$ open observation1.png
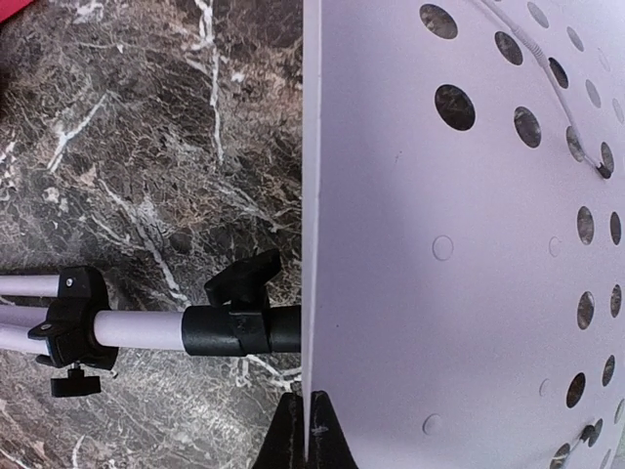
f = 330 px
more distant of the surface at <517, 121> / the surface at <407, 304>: the surface at <517, 121>
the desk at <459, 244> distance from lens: 107 mm
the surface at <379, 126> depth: 104 mm
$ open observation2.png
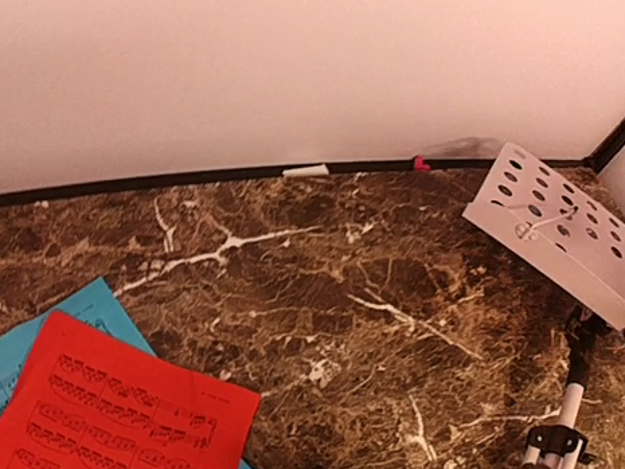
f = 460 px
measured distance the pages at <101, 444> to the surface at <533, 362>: 471 mm
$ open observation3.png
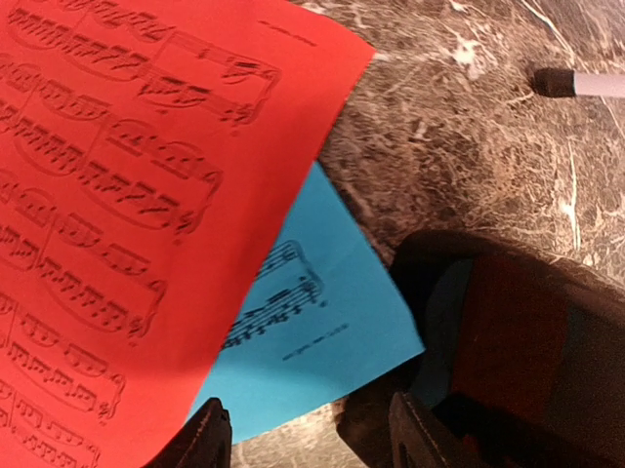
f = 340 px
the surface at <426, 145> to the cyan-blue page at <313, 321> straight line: 95 mm
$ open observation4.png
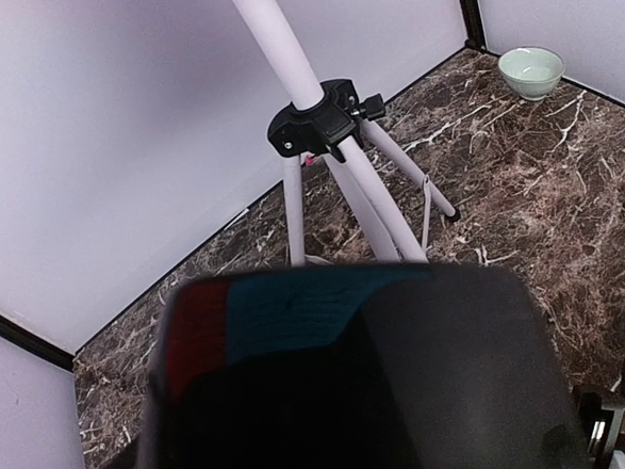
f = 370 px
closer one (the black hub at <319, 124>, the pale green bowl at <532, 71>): the black hub
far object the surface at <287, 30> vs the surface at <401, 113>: the surface at <401, 113>
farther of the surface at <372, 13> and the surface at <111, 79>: the surface at <372, 13>
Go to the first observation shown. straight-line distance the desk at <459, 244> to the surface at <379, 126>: 49 mm
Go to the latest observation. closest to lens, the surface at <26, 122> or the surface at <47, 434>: the surface at <26, 122>
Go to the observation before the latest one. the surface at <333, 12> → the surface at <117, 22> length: 101 mm
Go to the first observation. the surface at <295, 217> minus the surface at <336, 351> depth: 125 mm
